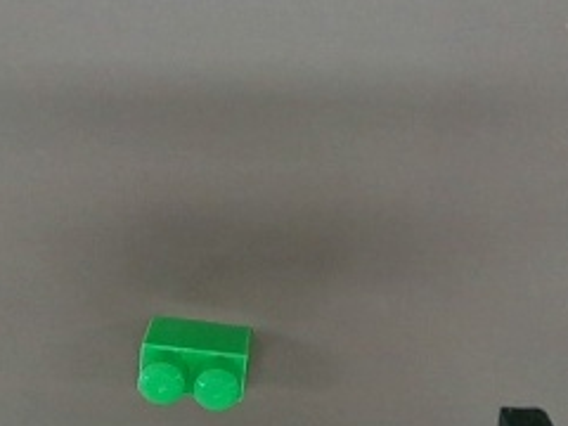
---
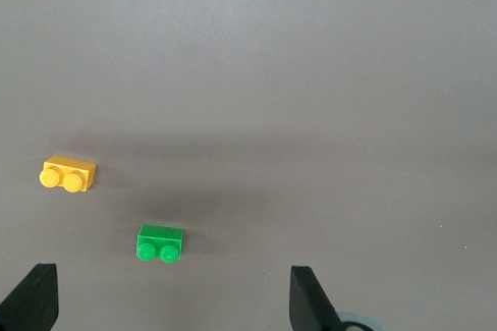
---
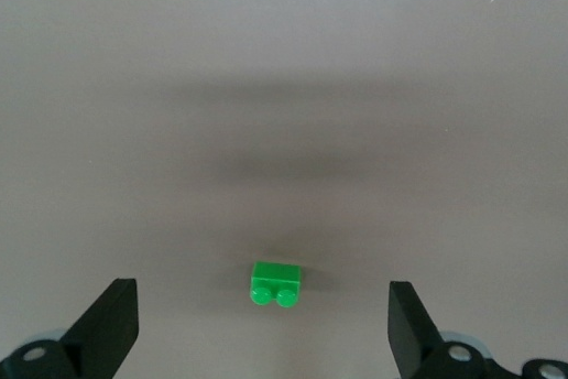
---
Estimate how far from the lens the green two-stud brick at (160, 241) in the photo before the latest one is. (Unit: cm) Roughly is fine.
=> 55
